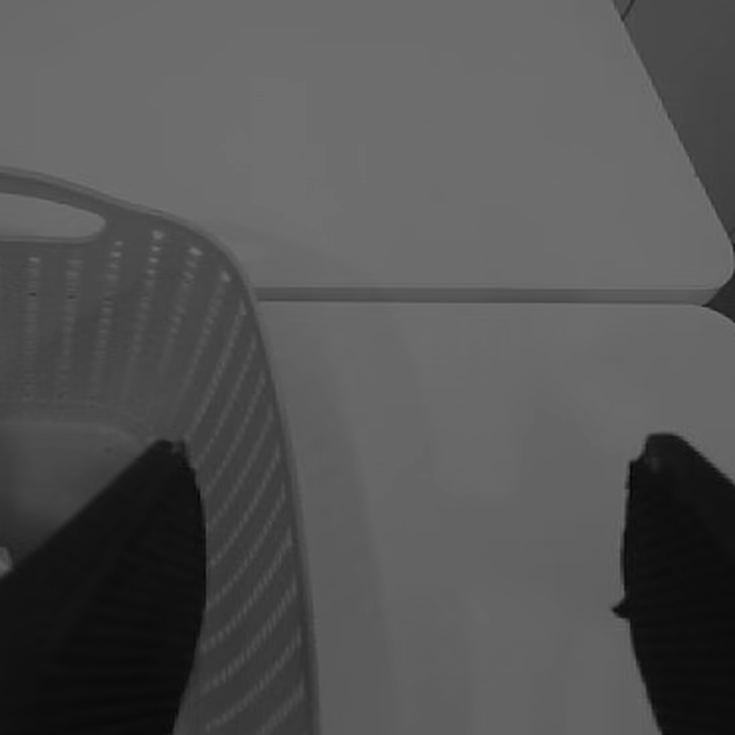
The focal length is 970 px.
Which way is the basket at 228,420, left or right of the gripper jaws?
left
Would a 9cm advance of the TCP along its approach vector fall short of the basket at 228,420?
yes
